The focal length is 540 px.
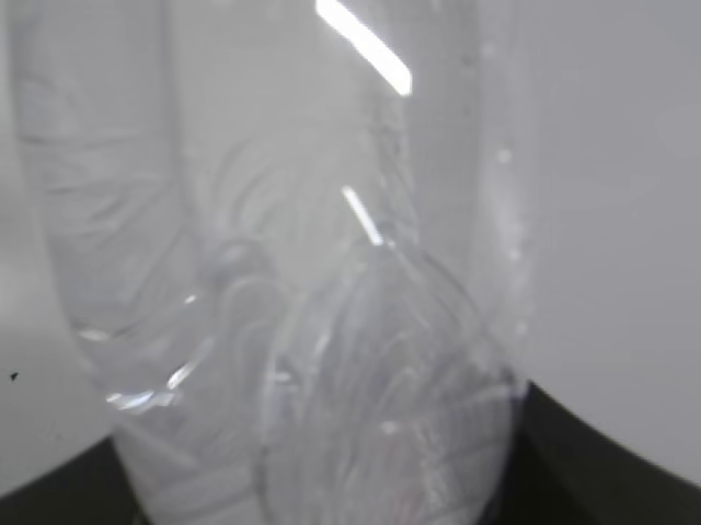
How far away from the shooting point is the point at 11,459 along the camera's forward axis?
18.6 centimetres

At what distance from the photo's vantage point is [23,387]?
7.59 inches

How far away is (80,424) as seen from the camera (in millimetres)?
214

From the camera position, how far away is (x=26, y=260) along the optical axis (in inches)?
7.77

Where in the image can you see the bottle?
[308, 306]

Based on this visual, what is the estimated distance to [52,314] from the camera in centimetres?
20.6

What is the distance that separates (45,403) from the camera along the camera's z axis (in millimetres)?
201
